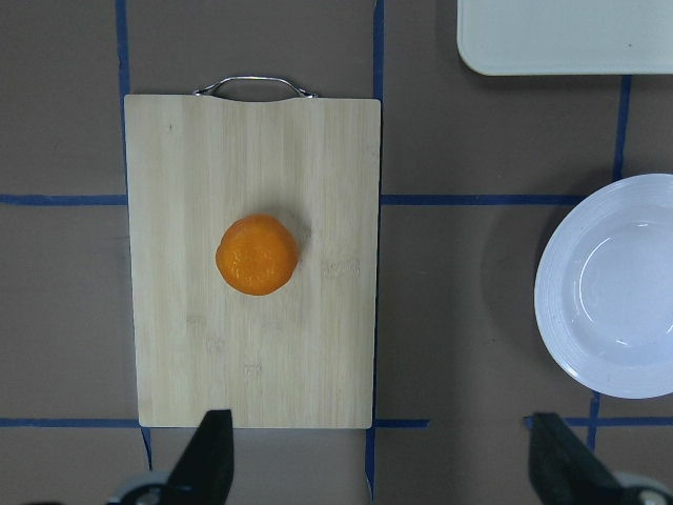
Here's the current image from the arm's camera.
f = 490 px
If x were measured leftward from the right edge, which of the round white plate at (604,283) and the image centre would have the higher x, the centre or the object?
the centre
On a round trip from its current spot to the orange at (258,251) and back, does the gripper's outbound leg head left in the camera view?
yes
